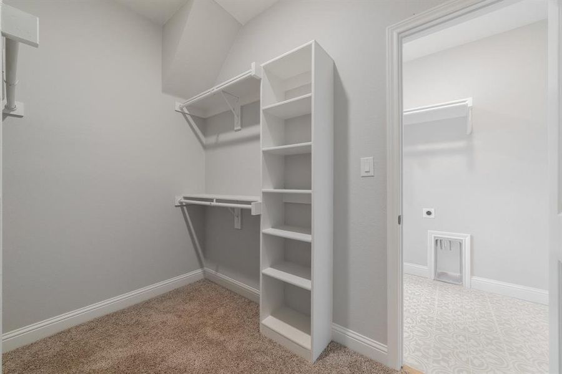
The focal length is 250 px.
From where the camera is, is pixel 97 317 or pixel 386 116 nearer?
pixel 386 116

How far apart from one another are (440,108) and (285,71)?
1619mm

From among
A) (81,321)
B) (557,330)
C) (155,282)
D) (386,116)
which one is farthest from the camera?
(155,282)

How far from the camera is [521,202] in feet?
7.47

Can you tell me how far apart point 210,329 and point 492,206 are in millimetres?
2775

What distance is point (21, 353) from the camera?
1.58 m

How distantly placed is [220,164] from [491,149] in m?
2.65

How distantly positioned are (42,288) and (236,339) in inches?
55.3

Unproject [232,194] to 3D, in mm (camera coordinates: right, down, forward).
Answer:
(-470, 70, 2418)

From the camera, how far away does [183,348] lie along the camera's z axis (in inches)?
64.1

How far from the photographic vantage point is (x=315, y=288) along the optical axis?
5.01 ft

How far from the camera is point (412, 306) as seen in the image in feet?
7.22

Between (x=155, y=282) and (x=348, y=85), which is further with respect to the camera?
(x=155, y=282)

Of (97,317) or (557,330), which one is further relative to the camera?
(97,317)

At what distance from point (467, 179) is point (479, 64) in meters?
1.14

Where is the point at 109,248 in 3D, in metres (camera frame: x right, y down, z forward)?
(-1.41, 0.50, 2.04)

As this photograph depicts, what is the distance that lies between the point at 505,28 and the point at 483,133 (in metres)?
0.95

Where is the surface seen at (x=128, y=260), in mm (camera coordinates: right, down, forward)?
(-1316, 638, 2145)

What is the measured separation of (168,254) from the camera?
241cm

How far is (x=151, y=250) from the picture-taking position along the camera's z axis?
7.51 feet

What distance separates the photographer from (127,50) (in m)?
2.14

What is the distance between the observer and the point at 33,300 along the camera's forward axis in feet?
5.59

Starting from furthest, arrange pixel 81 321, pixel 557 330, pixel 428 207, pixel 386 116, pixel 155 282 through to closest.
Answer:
pixel 428 207, pixel 155 282, pixel 81 321, pixel 386 116, pixel 557 330
